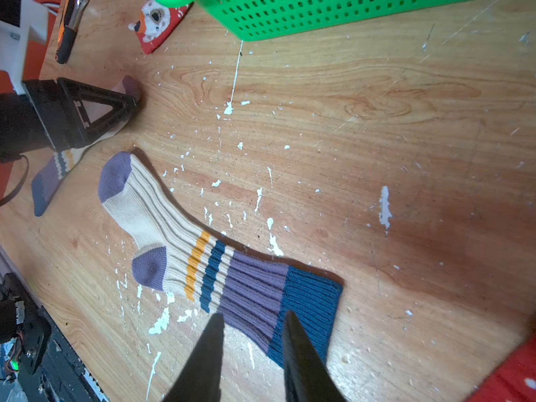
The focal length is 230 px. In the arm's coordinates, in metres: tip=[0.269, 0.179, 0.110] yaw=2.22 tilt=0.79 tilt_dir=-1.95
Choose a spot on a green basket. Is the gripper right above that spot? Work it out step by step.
Green basket: at (259, 20)
Where the gripper would land: (309, 289)
Offset right in the image ≈ -0.027 m
Offset up in the image ≈ 0.213 m
Image right, in the arm's axes = (cos(yaw), sin(yaw)) = (cos(2.22), sin(2.22)) = (-0.605, 0.797)
Image up, in the arm's axes = (-sin(yaw), cos(yaw)) = (-0.797, -0.605)
Move = offset right × image right + offset up × image up = -0.027 × (-0.605, 0.797) + 0.213 × (-0.797, -0.605) = (-0.153, -0.150) m
Goal = tip + move = (0.269, 0.179) + (-0.153, -0.150) = (0.116, 0.029) m
Length of the move = √((-0.153)² + (-0.150)²) = 0.214 m
Lined up (within 0.02 m)? 0.214 ≥ 0.02, so no
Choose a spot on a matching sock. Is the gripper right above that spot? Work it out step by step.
Matching sock: at (248, 288)
Where the gripper would land: (309, 289)
Offset right in the image ≈ -0.054 m
Offset up in the image ≈ -0.004 m
Image right, in the arm's axes = (cos(yaw), sin(yaw)) = (cos(2.22), sin(2.22)) = (-0.605, 0.797)
Image up, in the arm's axes = (-sin(yaw), cos(yaw)) = (-0.797, -0.605)
Move = offset right × image right + offset up × image up = -0.054 × (-0.605, 0.797) + (-0.004) × (-0.797, -0.605) = (0.036, -0.041) m
Goal = tip + move = (0.269, 0.179) + (0.036, -0.041) = (0.305, 0.138) m
Length of the move = √(0.036² + (-0.041)²) = 0.055 m
Lined up (within 0.02 m)? 0.055 ≥ 0.02, so no
